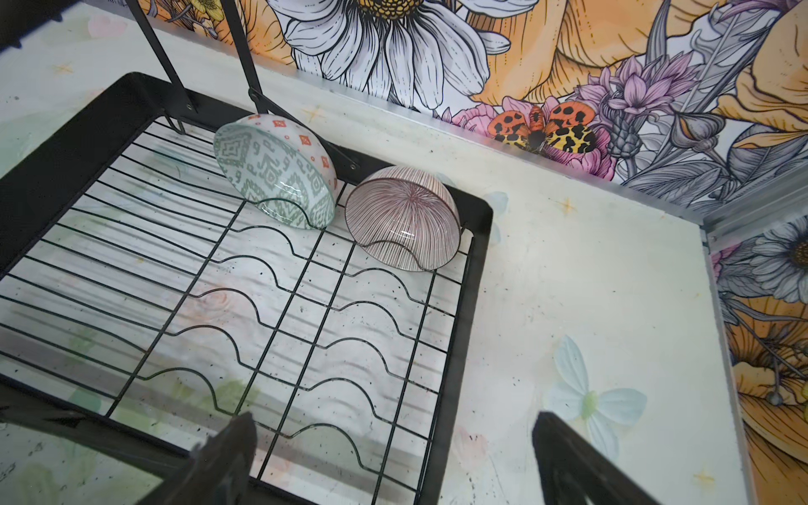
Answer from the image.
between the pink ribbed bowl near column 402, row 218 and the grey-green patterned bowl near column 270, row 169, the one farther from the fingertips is the grey-green patterned bowl.
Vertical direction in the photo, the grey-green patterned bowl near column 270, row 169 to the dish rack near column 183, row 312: down.
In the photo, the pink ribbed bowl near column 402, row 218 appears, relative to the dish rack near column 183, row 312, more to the right.
